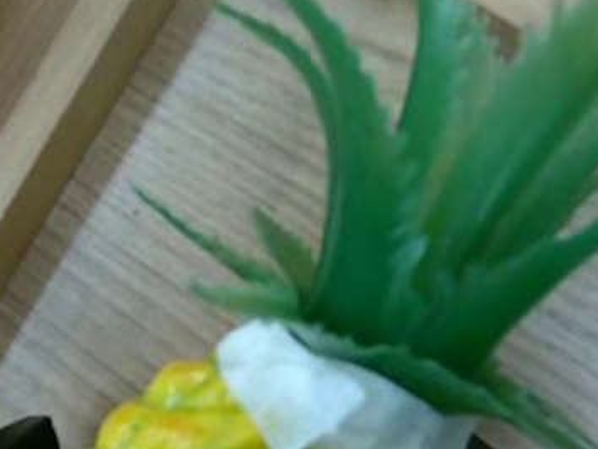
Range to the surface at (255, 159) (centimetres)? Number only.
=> 12.1
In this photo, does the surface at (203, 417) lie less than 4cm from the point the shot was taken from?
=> No
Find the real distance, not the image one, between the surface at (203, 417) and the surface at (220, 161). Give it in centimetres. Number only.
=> 5.7
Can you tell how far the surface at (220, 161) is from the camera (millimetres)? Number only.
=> 122
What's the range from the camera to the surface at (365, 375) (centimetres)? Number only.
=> 7.5
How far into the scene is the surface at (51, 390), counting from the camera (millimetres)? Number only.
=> 127
